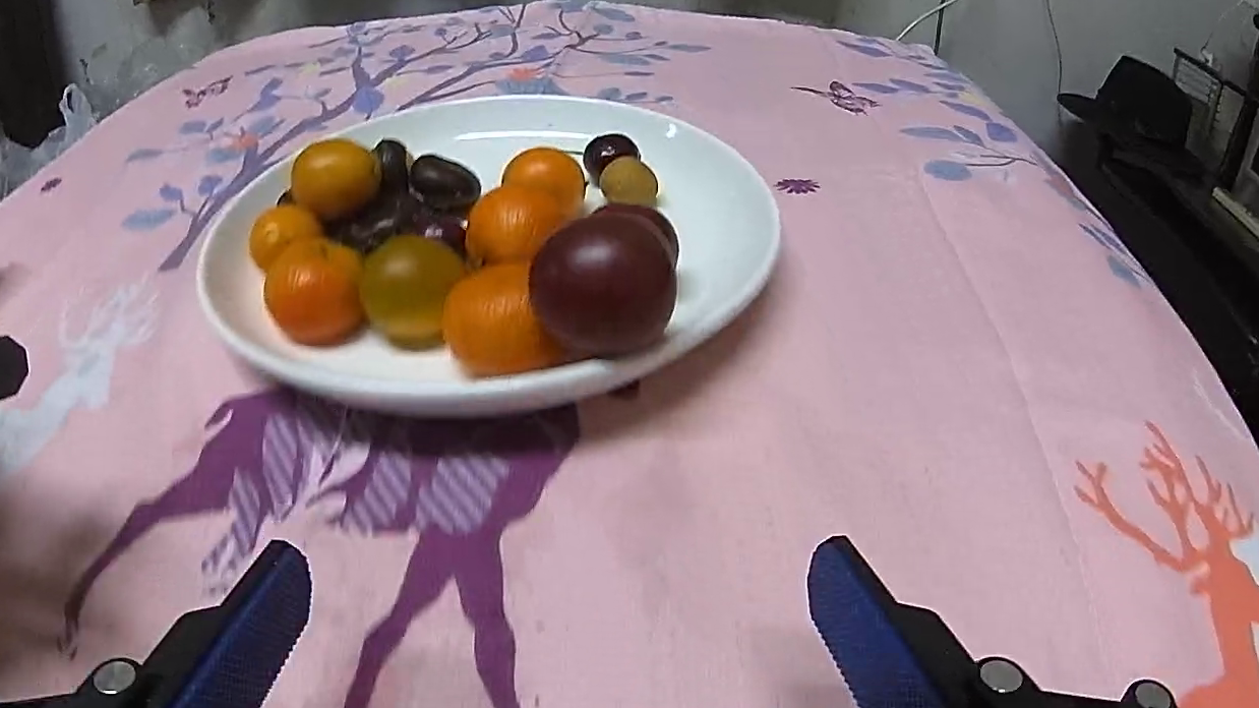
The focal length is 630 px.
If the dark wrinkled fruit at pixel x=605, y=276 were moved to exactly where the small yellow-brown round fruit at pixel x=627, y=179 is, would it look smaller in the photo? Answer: yes
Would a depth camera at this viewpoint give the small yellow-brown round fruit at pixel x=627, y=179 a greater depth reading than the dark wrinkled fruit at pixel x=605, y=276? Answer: yes
